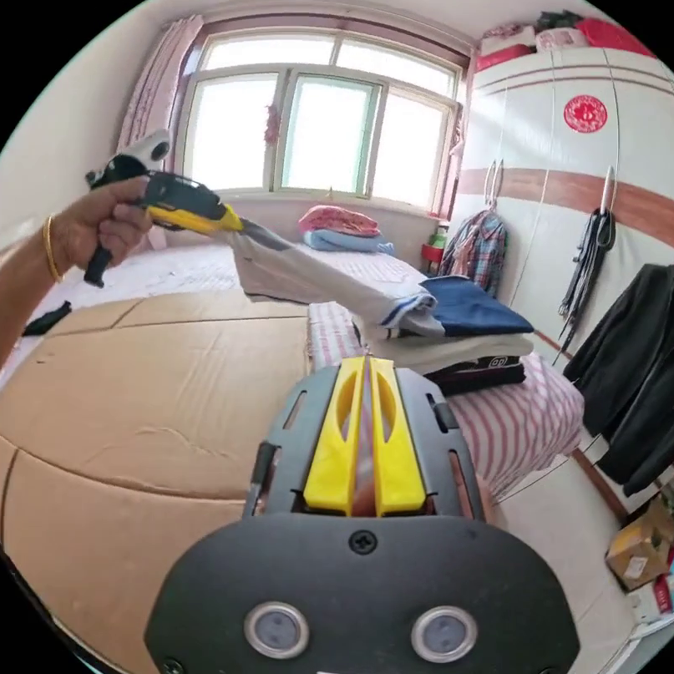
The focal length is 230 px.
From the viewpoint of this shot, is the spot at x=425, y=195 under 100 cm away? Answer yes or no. No.
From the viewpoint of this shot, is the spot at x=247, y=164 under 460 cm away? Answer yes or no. Yes.
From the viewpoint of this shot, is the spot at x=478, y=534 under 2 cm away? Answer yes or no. No.
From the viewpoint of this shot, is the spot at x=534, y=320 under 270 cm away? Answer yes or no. Yes.
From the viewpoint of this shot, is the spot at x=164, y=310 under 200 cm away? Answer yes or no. Yes.
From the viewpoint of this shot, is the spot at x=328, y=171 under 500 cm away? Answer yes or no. Yes.
